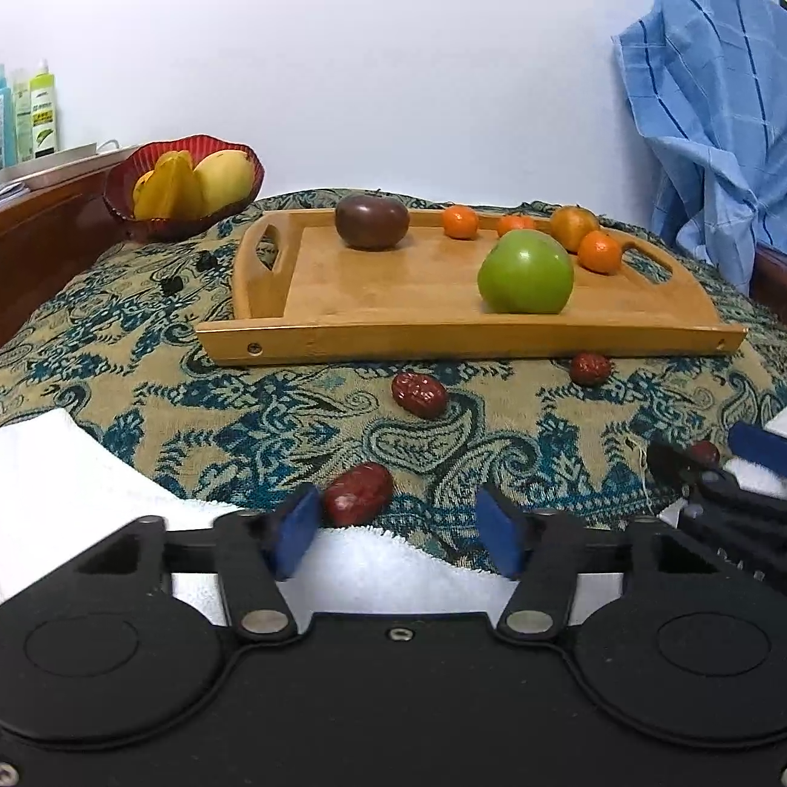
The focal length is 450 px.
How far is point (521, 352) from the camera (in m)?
0.259
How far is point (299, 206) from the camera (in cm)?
51.3
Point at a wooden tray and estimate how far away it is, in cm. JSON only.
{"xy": [463, 345], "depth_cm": 25.0}
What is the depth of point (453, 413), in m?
0.228
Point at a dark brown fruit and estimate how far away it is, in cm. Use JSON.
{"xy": [372, 221], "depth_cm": 36.0}
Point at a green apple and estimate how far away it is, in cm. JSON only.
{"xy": [525, 274], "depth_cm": 24.8}
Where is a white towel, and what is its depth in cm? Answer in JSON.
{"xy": [39, 479], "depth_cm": 15.5}
